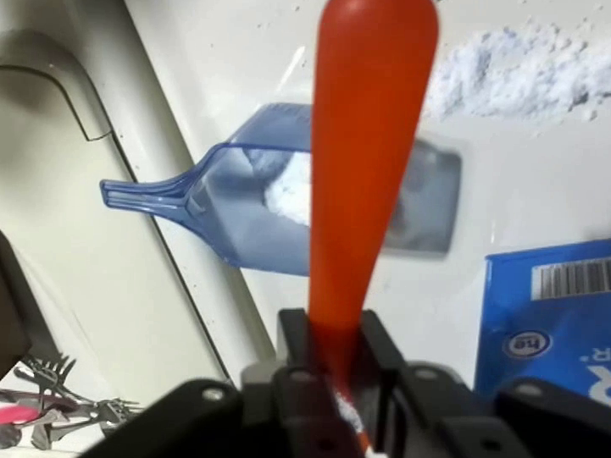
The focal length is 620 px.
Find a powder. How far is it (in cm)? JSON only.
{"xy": [525, 73], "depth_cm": 27.0}
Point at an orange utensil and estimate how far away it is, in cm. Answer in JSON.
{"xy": [379, 18], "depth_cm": 9.1}
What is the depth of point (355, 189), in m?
0.116
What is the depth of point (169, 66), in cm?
33.5
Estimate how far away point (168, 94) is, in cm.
34.6
